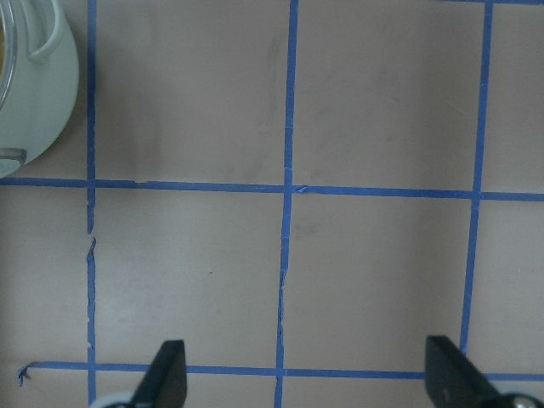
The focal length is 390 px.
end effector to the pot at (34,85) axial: 22.6 cm
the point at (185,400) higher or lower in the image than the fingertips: lower
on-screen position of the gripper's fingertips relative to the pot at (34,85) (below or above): below
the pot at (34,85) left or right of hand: left
